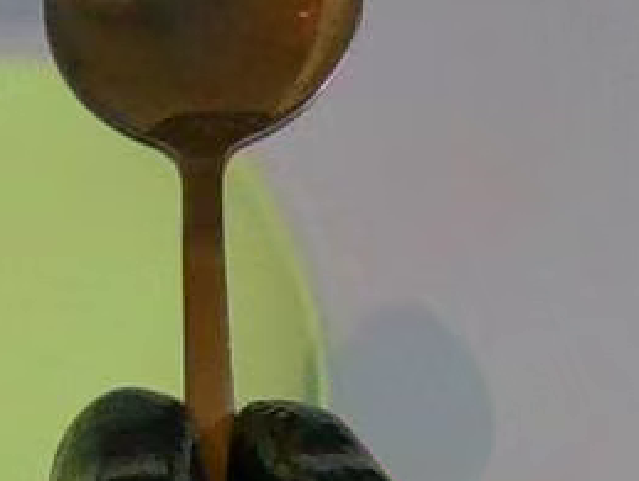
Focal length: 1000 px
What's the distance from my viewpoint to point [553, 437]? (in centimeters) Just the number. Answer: 24.4
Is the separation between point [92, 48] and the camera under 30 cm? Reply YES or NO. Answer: YES.
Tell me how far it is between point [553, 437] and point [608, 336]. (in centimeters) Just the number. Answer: 4.3
